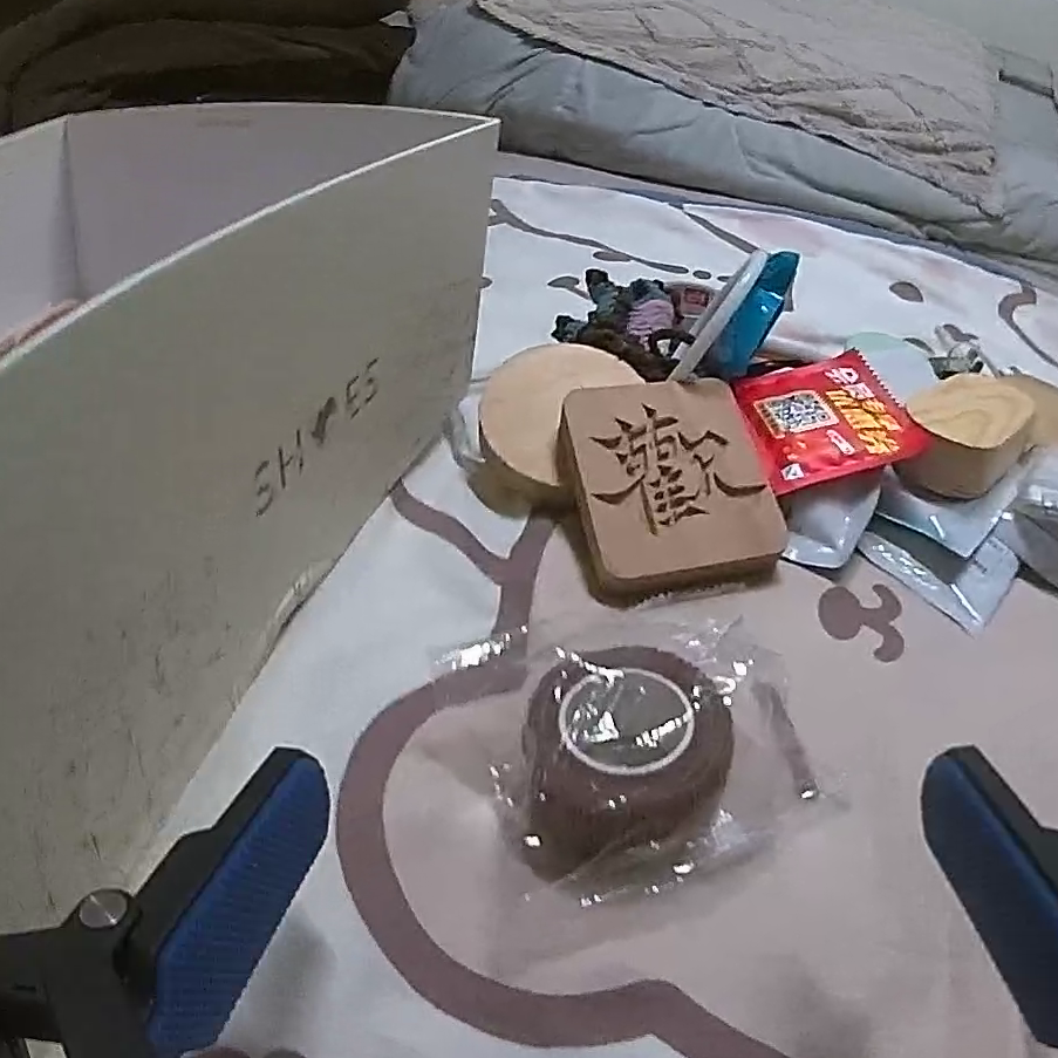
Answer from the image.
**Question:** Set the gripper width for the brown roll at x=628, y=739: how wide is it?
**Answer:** Best guess: 4.5 centimetres.

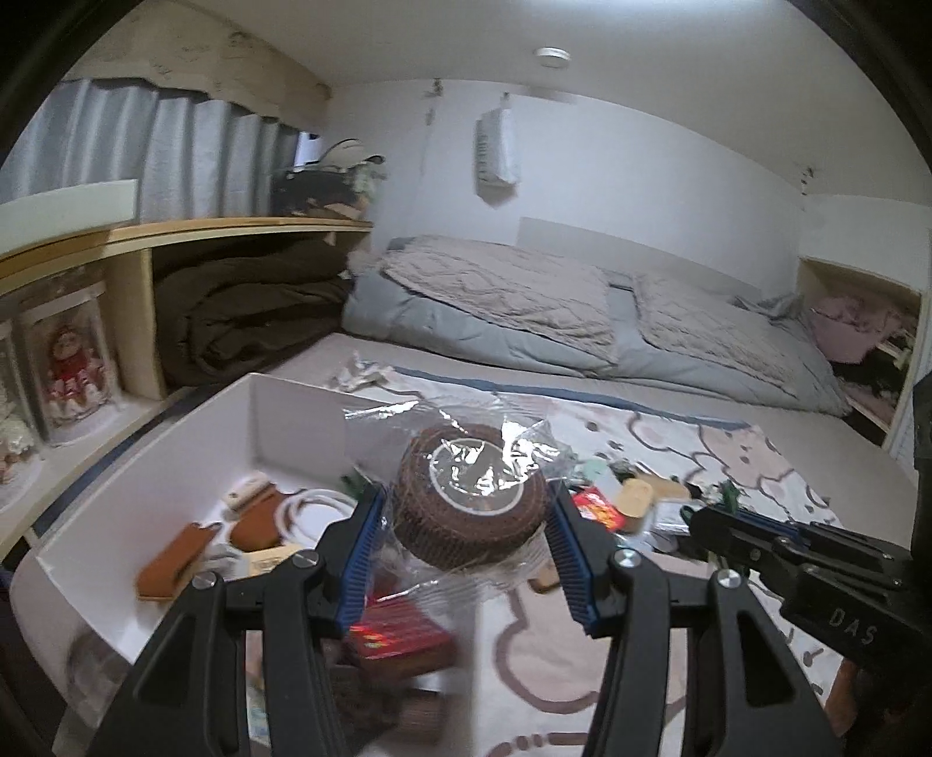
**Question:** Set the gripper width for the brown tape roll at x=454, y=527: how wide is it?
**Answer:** Best guess: 4.3 centimetres.

